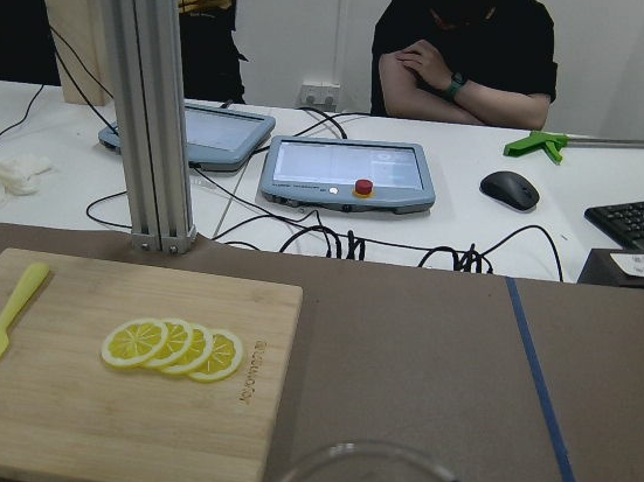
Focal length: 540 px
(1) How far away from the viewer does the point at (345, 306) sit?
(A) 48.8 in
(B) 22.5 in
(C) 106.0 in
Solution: (B)
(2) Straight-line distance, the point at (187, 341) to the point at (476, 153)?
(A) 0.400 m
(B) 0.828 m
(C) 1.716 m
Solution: (B)
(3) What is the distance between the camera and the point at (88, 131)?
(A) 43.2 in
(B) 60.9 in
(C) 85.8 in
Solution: (A)
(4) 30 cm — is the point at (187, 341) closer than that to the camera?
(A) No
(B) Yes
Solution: (A)
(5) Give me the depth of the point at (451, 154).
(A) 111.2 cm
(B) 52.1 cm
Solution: (A)
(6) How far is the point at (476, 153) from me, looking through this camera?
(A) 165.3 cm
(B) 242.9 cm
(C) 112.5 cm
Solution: (C)
